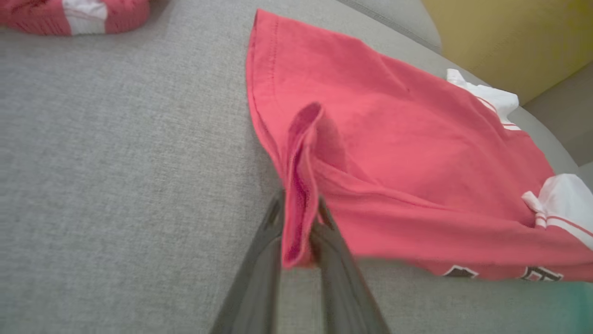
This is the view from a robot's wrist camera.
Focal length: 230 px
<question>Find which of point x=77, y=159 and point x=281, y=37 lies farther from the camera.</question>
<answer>point x=281, y=37</answer>
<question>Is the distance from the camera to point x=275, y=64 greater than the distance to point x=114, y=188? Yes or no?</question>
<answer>yes</answer>
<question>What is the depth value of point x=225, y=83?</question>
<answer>about 16.3 centimeters</answer>
